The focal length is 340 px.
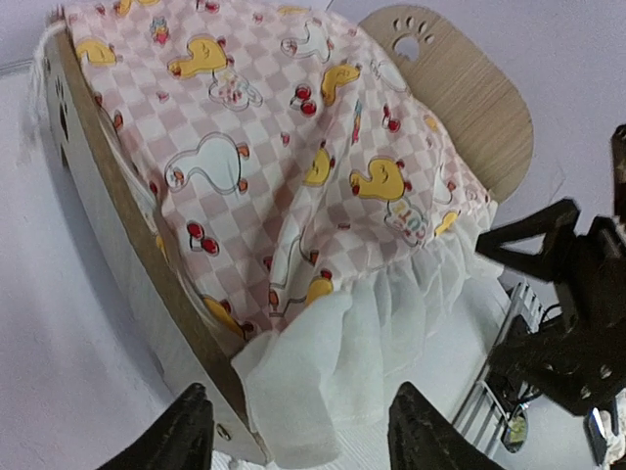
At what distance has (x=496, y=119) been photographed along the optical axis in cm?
42.0

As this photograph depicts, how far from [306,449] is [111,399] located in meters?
0.19

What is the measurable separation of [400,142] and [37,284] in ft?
1.11

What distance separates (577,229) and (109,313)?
711 millimetres

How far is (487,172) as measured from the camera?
45.4 cm

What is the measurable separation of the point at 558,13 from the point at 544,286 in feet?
1.70

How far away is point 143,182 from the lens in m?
0.19

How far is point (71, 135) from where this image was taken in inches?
7.75

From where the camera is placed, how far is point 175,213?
7.73 inches

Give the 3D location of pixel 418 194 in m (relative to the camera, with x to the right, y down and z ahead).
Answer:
(0.090, -0.028, 0.256)

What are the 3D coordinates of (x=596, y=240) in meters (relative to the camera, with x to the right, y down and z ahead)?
(0.197, 0.007, 0.166)

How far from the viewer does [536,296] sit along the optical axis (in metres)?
0.57

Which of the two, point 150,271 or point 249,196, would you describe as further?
point 249,196

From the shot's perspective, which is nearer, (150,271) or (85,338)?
(150,271)

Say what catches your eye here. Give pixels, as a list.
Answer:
- white ruffle (342, 362)

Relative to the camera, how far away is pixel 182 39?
0.732ft

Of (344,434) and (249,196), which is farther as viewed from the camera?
(344,434)

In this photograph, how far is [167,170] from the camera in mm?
188
